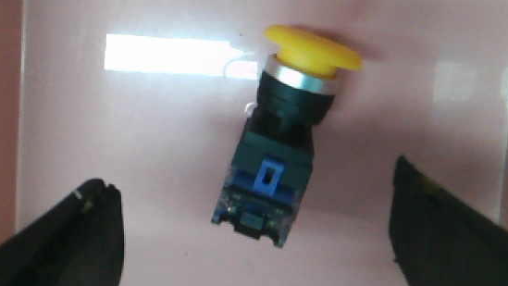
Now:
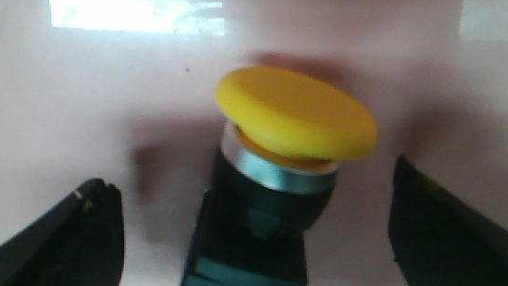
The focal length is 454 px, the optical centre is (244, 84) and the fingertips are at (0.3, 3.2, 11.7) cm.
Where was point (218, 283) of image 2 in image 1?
[258, 150]
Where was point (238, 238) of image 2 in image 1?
[271, 125]
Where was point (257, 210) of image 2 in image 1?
[285, 102]
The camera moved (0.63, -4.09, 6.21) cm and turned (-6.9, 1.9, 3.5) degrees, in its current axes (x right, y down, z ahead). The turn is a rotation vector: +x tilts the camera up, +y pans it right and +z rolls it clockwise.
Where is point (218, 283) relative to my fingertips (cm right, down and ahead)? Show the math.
Match in image 1: (258, 150)
Lens distortion: small
With the camera's turn undone = (258, 150) rotated by (6.9, -1.9, -3.5) degrees = (245, 94)
Parallax in y = 94 - 283 = -189 px
Pixels from centre = 94 - 84 = 10 px
Depth = (focal length * move down - pixels from centre * move ahead) / parallax = (454 * (-4.09) - 10 * 6.21) / (-189) = (-1856.86 - 62.1) / (-189) = -1918.96 / (-189) = 10.2 cm
Right of the camera = (x - centre x) * depth / focal length = (218 - 244) * 10.2 / 454 = -0.6 cm
Down from the camera = (y - centre y) * depth / focal length = (283 - 84) * 10.2 / 454 = 4.5 cm
From the fingertips = (right, down, depth) - fingertips = (-0.6, 4.5, 10.2) - (0.3, 3.2, 11.7) = (-0.9, 1.3, -1.5) cm
Is that point where the fingertips would close? yes
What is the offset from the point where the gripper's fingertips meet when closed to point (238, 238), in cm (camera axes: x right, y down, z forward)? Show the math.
Match in image 1: (271, 125)
Lens distortion: small
With the camera's turn undone = (271, 125) rotated by (6.9, -1.9, -3.5) degrees = (257, 69)
Parallax in y = 69 - 238 = -169 px
Pixels from centre = 69 - 84 = -15 px
Depth = (focal length * move down - pixels from centre * move ahead) / parallax = (454 * (-4.09) - (-15) * 6.21) / (-169) = (-1856.86 - (-93.15)) / (-169) = -1763.71 / (-169) = 10.4 cm
Right of the camera = (x - centre x) * depth / focal length = (238 - 244) * 10.4 / 454 = -0.1 cm
Down from the camera = (y - centre y) * depth / focal length = (238 - 84) * 10.4 / 454 = 3.5 cm
From the fingertips = (right, down, depth) - fingertips = (-0.1, 3.5, 10.4) - (0.3, 3.2, 11.7) = (-0.4, 0.3, -1.3) cm
Is that point where the fingertips would close? yes
